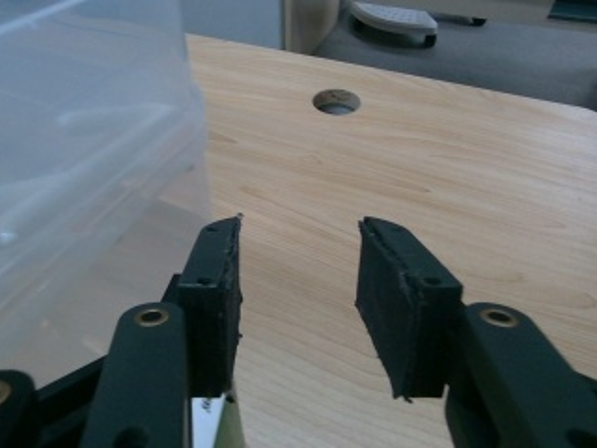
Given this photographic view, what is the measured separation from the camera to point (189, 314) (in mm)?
72

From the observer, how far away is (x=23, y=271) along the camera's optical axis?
152 millimetres

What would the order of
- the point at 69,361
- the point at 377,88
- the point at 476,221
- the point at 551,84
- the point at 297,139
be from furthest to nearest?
the point at 551,84
the point at 377,88
the point at 297,139
the point at 476,221
the point at 69,361

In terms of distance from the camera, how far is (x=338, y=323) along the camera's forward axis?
10.06 inches

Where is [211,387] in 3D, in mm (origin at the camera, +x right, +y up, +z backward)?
(-16, -31, -75)

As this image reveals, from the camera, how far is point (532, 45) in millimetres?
1797

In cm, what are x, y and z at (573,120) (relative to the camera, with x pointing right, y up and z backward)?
(26.3, 10.0, -40.9)

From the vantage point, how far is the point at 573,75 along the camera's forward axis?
1.631 meters

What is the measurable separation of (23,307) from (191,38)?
47.1 centimetres

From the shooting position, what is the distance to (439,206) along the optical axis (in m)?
0.327

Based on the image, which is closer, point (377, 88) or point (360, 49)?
point (377, 88)

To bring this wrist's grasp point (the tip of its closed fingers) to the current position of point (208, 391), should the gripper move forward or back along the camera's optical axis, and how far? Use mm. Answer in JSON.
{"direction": "back", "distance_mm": 37}

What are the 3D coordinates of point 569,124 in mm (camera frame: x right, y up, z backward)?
(257, 95, -404)

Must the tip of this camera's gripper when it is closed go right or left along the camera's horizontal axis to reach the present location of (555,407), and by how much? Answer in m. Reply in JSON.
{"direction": "right", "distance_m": 0.032}

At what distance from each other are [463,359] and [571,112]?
17.39 inches

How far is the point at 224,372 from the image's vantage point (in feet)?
0.247

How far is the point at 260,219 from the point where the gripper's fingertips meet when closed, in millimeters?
202

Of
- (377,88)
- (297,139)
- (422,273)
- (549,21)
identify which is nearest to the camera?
(422,273)

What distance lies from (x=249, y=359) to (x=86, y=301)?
11.7cm

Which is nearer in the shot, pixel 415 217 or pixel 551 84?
pixel 415 217

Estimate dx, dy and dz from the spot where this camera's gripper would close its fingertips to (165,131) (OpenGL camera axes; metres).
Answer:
(-0.066, 0.052, -0.084)

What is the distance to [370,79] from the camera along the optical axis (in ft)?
1.504

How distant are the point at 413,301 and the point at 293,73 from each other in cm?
43.4

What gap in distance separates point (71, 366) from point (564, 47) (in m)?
2.151

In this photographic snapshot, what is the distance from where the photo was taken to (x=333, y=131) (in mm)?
391

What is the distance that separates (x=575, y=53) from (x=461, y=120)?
5.777 feet

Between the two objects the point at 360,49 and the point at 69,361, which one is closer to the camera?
the point at 69,361
